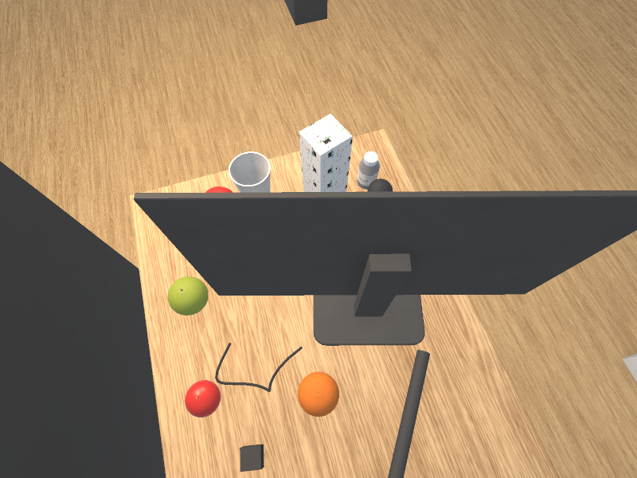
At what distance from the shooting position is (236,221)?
42.9 cm

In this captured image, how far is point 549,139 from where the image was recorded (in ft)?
6.76

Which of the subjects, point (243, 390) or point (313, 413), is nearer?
point (313, 413)

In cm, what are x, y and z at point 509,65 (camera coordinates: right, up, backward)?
(117.2, 106.0, -229.7)

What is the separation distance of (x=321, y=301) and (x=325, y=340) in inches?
3.08

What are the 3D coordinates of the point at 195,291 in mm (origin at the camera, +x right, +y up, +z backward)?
(-235, -100, -718)

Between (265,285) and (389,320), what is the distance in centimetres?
26.6

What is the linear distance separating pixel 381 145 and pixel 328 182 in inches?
9.86

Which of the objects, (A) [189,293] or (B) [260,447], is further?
(A) [189,293]

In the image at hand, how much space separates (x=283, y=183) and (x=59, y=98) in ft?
6.81

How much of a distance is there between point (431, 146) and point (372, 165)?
4.516 ft

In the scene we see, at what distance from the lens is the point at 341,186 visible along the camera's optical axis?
2.688ft

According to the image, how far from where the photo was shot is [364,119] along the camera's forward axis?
6.989 ft

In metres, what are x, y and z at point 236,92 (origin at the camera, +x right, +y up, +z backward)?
(-0.483, 0.870, -2.223)

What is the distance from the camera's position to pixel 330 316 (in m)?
0.75

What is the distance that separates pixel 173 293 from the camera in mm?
714

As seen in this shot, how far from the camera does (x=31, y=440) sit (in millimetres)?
580

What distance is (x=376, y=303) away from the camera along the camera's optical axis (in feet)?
2.17

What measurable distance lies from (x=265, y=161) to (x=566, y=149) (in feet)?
6.34

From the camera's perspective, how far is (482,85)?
2.23 meters
